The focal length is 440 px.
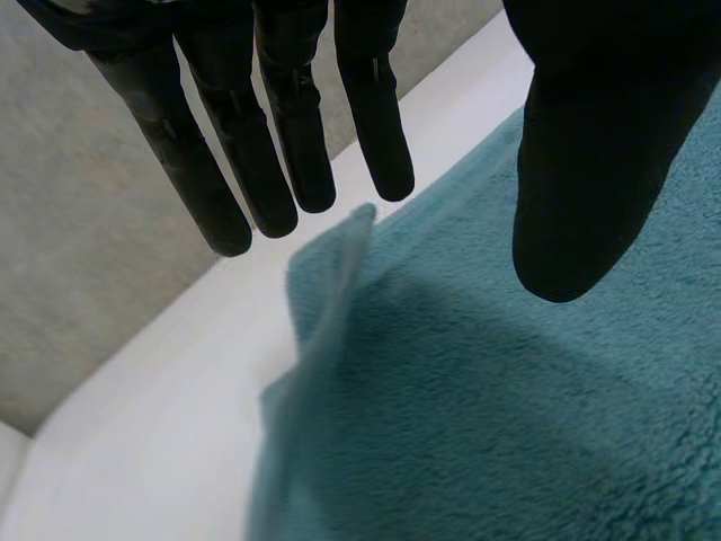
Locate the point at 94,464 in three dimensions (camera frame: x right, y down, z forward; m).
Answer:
(-0.203, 0.145, 0.333)

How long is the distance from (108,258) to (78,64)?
0.20 m

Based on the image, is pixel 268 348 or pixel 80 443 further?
pixel 80 443

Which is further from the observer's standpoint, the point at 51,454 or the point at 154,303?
the point at 154,303

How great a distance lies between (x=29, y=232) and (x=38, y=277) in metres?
0.05

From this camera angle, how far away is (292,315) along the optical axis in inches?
13.09

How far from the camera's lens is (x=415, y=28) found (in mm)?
592

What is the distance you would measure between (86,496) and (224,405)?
0.12 meters

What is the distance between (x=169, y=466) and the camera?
0.894 feet

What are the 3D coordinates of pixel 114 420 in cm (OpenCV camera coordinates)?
(-21.0, 12.5, 37.3)

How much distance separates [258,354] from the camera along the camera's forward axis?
31.9 centimetres

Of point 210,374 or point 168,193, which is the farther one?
point 168,193

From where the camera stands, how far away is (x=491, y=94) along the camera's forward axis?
1.442 ft

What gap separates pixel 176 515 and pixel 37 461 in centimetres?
27.3

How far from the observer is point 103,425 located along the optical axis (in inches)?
14.93

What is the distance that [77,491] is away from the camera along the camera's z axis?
317 mm

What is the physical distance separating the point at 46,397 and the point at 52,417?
0.083 feet

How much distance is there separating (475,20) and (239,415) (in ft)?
2.05

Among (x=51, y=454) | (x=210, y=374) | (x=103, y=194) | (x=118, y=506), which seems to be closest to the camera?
(x=118, y=506)

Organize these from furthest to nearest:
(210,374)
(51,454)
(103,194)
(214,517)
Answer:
1. (103,194)
2. (51,454)
3. (210,374)
4. (214,517)

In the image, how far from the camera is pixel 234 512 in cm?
21.1

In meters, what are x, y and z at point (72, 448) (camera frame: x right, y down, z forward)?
(-0.253, 0.153, 0.384)

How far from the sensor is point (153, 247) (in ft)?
1.65
